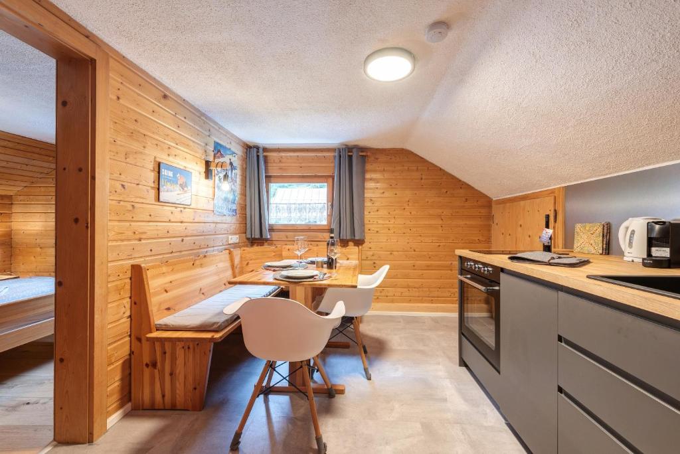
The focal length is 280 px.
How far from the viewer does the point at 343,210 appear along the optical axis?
12.5ft

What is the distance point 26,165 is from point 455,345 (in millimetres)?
5091

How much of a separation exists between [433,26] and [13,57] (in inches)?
99.1

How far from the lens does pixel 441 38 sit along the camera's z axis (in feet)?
5.10

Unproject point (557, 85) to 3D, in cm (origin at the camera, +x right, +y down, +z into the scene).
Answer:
(118, -77, 154)

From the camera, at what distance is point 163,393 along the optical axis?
1832 mm

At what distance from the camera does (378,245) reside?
12.9 ft

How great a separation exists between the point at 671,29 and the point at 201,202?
10.0ft

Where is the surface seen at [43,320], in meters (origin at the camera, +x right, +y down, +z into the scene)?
(-2.56, 0.81, 2.45)

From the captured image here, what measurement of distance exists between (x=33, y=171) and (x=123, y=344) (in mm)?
3017

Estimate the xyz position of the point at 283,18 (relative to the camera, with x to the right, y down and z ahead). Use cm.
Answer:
(-29, -107, 146)

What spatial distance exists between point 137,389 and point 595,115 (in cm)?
320

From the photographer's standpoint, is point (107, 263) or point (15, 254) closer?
point (107, 263)

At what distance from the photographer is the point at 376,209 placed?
155 inches

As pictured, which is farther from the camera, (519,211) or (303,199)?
(303,199)

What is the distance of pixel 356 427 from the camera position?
1647 mm

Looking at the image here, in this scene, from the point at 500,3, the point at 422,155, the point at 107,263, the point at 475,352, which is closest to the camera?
the point at 500,3

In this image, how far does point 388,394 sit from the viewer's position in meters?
1.98

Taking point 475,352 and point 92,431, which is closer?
point 92,431

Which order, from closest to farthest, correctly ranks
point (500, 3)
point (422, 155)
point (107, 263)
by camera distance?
point (500, 3) → point (107, 263) → point (422, 155)

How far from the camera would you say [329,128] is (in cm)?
318

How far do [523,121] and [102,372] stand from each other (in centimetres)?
307

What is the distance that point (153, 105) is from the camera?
2.07m
